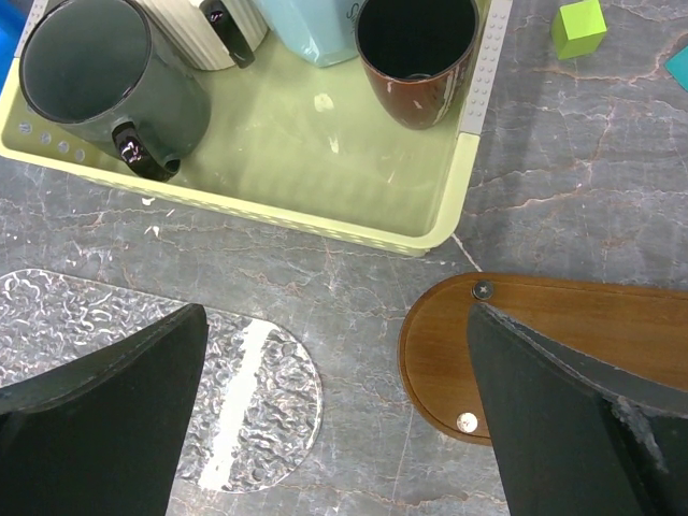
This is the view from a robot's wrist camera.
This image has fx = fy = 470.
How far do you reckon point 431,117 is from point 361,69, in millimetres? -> 80 millimetres
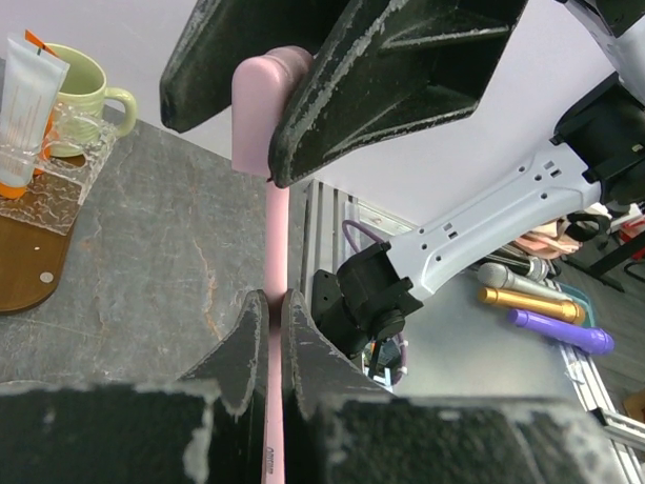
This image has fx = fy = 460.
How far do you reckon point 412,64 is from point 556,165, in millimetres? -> 361 millimetres
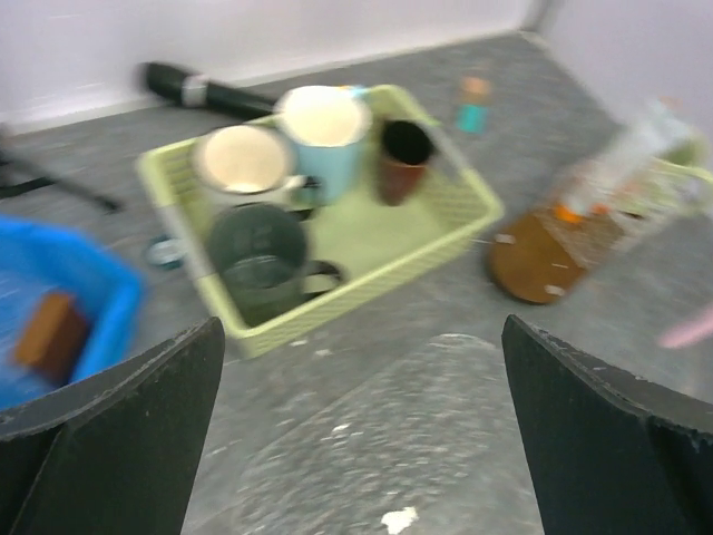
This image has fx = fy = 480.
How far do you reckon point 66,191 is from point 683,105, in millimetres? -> 819 millimetres
